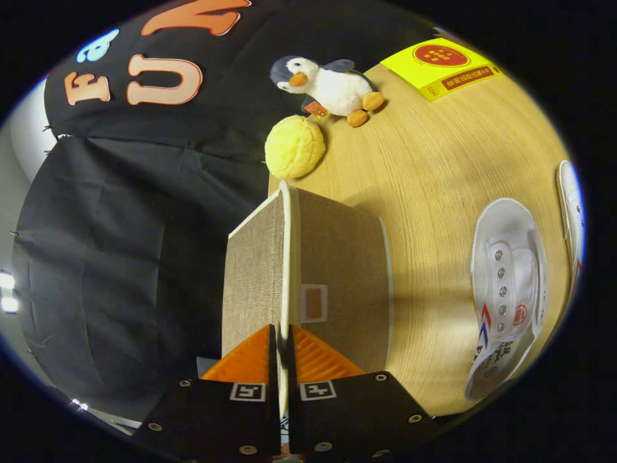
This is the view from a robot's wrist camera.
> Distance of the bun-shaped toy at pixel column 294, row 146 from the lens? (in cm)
40.6 centimeters or so.
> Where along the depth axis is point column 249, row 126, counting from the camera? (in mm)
Somewhere near 799 millimeters.
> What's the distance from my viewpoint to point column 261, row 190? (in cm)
It's roughly 100.5 centimeters from the lens.
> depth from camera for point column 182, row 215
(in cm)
84.3 centimeters from the camera.
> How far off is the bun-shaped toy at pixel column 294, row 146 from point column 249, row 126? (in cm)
56.2 centimeters
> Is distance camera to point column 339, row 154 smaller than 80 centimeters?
yes
